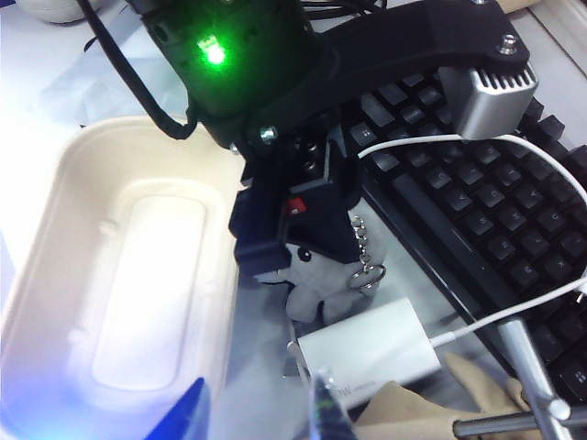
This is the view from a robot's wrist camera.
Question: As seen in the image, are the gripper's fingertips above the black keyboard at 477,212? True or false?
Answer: false

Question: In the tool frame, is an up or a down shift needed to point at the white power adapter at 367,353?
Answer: down

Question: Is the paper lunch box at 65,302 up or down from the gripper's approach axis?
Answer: down

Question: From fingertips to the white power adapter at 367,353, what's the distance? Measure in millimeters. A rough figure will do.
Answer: 139 mm

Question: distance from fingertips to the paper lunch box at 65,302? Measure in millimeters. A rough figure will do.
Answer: 198 mm

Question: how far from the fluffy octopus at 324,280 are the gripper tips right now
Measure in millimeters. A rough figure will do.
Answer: 142 mm

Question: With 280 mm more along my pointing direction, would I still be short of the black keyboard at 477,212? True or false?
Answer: false

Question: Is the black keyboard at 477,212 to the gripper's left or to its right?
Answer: right

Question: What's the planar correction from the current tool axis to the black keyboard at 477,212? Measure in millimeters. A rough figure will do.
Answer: right 118 mm and down 52 mm

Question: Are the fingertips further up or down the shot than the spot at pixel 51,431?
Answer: up

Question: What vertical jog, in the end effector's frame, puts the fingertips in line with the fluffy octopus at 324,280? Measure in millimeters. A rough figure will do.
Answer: down 71 mm

